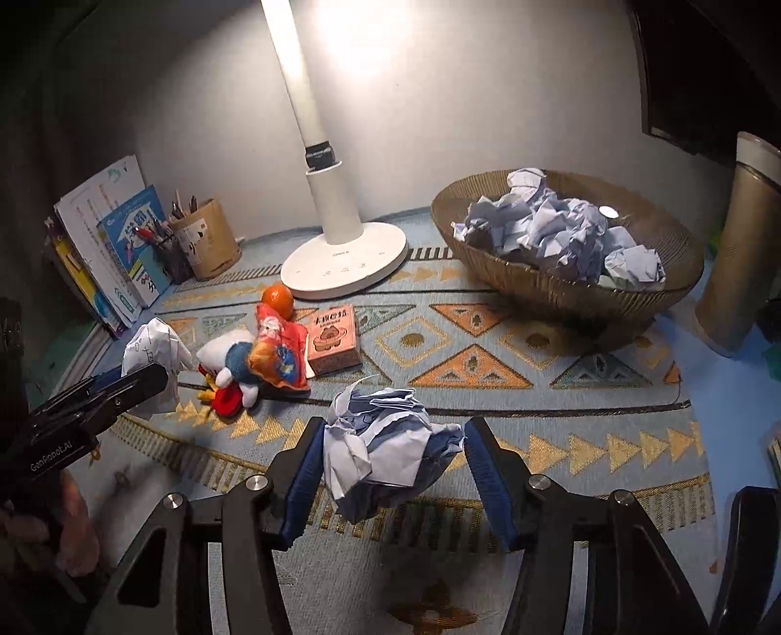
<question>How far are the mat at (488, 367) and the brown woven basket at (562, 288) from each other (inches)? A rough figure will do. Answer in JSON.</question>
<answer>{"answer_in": 3}</answer>
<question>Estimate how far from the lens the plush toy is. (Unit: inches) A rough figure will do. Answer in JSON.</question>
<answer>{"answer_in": 8}</answer>
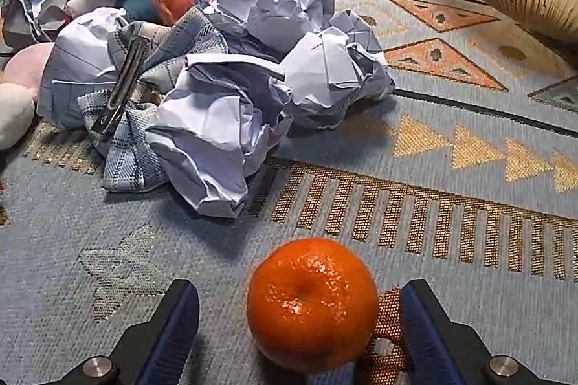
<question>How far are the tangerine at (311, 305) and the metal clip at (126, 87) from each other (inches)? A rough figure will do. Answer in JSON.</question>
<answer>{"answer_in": 5}</answer>
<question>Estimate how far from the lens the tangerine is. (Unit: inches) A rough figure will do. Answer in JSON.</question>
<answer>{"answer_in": 4}</answer>
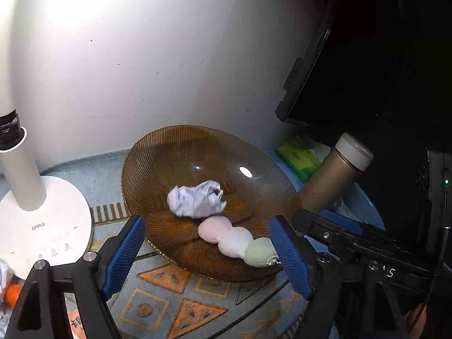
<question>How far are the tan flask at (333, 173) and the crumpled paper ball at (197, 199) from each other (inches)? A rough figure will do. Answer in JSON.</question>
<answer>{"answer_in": 9}</answer>
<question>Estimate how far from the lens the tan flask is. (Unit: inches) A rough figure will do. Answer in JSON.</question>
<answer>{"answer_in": 10}</answer>
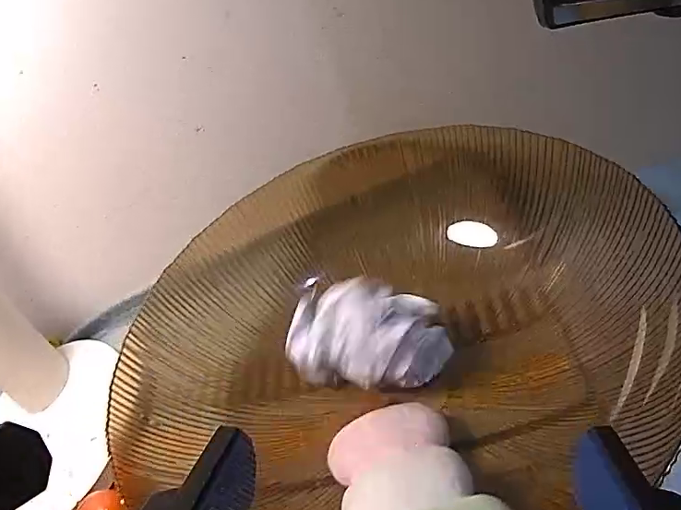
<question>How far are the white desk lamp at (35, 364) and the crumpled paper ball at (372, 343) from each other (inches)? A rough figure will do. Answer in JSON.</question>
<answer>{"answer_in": 10}</answer>
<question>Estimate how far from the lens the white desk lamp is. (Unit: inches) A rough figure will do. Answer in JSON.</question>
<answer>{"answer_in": 13}</answer>
